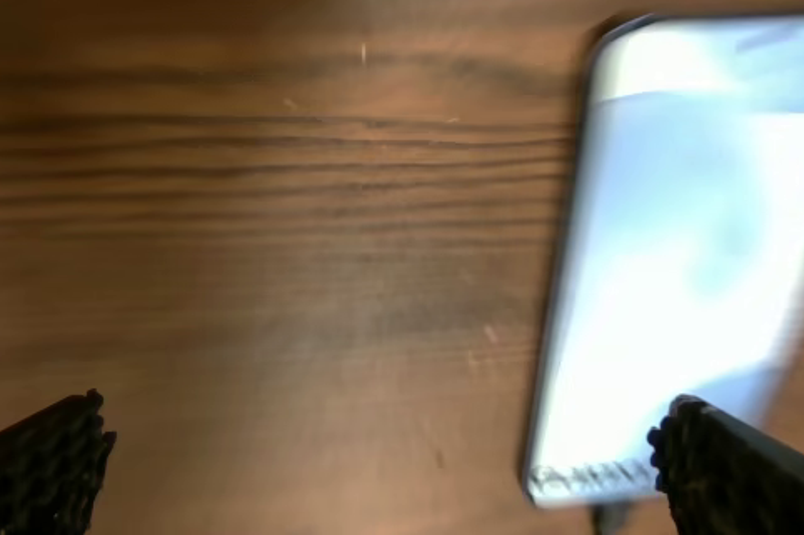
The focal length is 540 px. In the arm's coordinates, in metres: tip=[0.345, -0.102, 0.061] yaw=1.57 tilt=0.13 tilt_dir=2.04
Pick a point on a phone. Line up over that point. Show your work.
Phone: pixel (734, 124)
Where the gripper would land: (334, 261)
Error right in the picture ≈ 0.115 m
Error up in the picture ≈ 0.039 m
Picture right, in the arm's axes = (cos(yaw), sin(yaw)) = (cos(1.57), sin(1.57)) = (0.001, 1.000)
Picture up, in the arm's axes = (-sin(yaw), cos(yaw)) = (-1.000, 0.001)
Move = error right * picture right + error up * picture up = 0.115 * (0.001, 1.000) + 0.039 * (-1.000, 0.001) = (-0.039, 0.115) m
New position = tip + move = (0.345, -0.102) + (-0.039, 0.115) = (0.306, 0.013) m
Distance to move = sqrt((-0.039)^2 + 0.115^2) = 0.121 m
Already lined up (within 0.02 m)? 0.121 >= 0.02, so no
